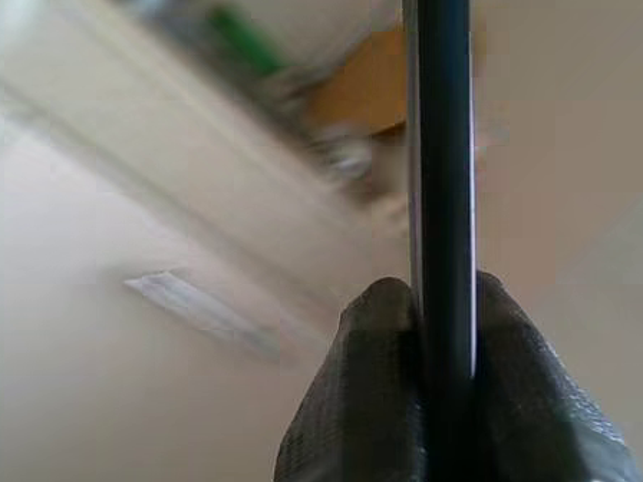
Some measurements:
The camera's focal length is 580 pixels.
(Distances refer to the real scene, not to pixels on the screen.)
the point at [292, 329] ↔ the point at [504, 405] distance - 0.489 m
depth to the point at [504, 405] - 0.061 m
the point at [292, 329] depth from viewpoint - 0.544 m
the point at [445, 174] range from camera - 0.067 m
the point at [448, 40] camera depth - 0.067 m
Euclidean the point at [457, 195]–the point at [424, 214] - 0.004 m
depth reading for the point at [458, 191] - 0.067 m
